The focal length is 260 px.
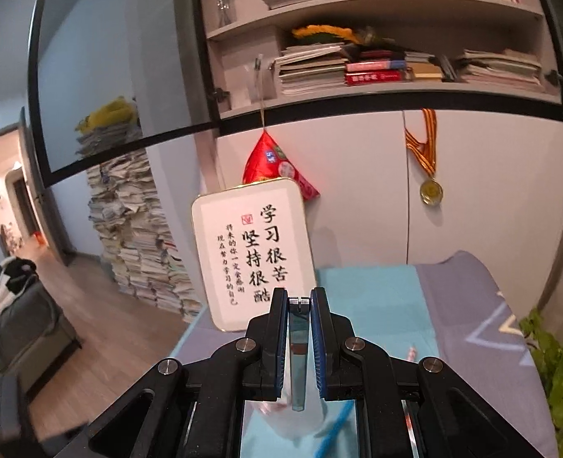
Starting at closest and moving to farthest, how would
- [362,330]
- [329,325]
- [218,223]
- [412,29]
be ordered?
[329,325] → [362,330] → [218,223] → [412,29]

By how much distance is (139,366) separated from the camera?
0.954 m

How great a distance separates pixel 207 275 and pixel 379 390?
395 millimetres

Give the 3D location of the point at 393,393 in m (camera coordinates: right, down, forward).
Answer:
(0.030, 0.046, 0.055)

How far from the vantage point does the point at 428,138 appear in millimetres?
488

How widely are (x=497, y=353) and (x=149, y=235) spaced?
1266mm

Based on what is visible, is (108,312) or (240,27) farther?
(108,312)

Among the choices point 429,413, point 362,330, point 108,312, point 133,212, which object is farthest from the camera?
point 108,312

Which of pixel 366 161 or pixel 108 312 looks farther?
pixel 108 312

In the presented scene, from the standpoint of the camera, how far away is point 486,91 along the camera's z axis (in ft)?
1.293

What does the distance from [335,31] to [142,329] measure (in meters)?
1.568

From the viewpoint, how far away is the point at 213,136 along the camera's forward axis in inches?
27.65

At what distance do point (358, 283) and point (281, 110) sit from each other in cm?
46.3

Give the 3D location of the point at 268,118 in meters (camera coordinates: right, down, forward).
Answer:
(-0.038, -0.294, 0.638)

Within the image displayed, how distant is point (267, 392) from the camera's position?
6.6 cm

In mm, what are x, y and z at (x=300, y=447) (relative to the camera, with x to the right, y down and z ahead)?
(17, 252, 214)

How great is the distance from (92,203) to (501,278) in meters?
1.934

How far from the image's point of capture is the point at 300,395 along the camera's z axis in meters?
0.141

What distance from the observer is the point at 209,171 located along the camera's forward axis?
71.3 cm

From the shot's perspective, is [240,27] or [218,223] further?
[240,27]

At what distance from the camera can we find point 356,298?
43.4 cm

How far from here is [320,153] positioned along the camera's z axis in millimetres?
609

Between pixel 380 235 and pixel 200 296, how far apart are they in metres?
0.727
